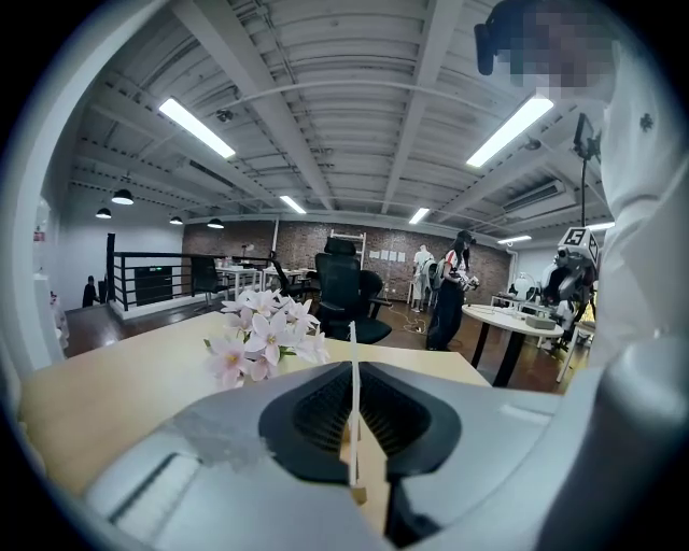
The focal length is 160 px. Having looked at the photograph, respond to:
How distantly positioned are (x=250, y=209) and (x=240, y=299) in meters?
5.22

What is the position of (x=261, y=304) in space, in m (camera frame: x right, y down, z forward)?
(-0.140, 0.043, 0.242)

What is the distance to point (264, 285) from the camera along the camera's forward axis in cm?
301.9

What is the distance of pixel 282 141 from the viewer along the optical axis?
165.5cm

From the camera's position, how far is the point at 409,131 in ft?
4.53

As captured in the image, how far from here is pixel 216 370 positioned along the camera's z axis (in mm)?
150

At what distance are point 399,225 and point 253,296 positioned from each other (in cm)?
465.1

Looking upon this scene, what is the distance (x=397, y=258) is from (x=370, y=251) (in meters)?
0.79

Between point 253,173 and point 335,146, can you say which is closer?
point 335,146

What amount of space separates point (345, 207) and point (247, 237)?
303.2 centimetres

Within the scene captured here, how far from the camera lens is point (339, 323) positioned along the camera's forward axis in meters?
1.22

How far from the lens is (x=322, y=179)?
3029 mm

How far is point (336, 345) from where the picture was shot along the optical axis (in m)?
0.48

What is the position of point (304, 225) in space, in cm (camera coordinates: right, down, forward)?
(-124.4, -147.0, 438.1)

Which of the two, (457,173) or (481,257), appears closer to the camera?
(457,173)

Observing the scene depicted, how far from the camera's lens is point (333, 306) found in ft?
3.58

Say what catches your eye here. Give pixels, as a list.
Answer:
- card [355, 389]

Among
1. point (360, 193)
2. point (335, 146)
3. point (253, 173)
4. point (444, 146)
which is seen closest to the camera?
point (444, 146)
